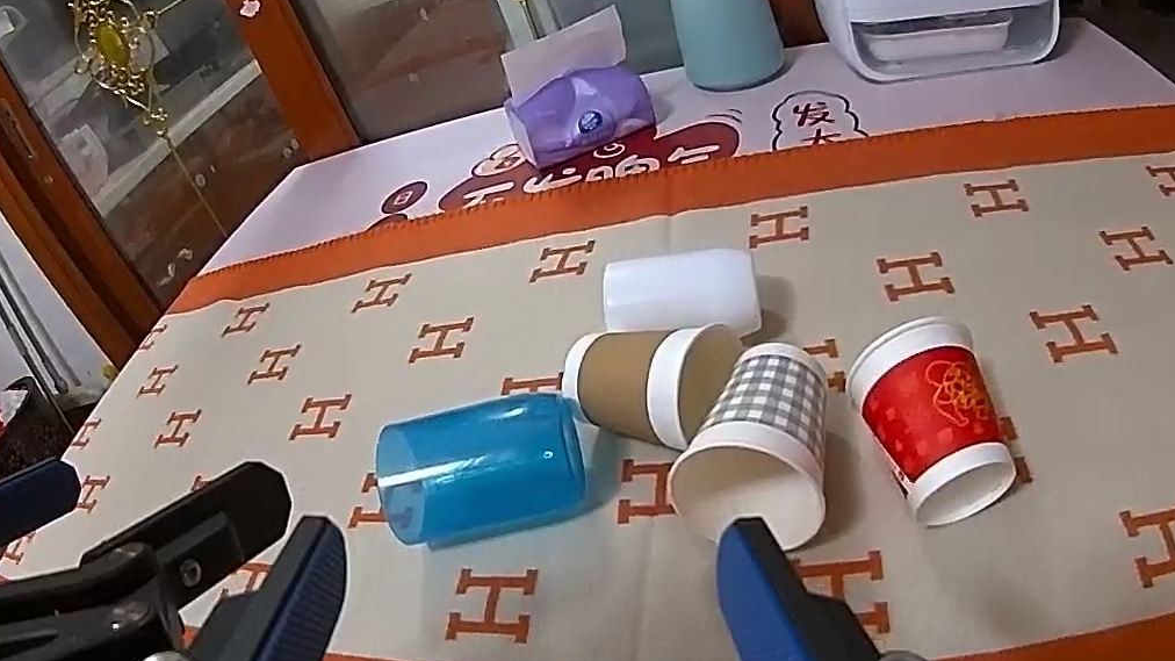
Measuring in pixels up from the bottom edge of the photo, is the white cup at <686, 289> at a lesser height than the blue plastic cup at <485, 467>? no
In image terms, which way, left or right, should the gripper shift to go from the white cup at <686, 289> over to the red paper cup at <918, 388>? right
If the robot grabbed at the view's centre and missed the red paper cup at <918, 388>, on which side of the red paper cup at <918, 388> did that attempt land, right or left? left
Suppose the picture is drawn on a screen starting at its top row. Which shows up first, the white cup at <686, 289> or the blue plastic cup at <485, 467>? the white cup
